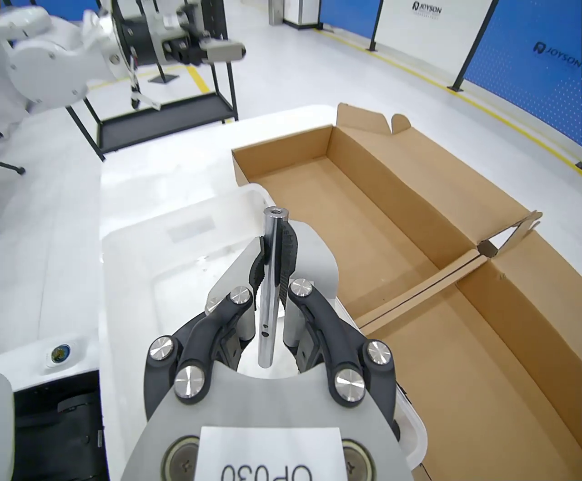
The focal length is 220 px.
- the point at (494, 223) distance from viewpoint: 32 cm.
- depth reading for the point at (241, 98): 212 cm.
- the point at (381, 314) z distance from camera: 22 cm.
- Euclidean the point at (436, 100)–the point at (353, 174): 263 cm.
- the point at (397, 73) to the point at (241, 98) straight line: 199 cm.
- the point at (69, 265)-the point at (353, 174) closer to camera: The point at (353, 174).
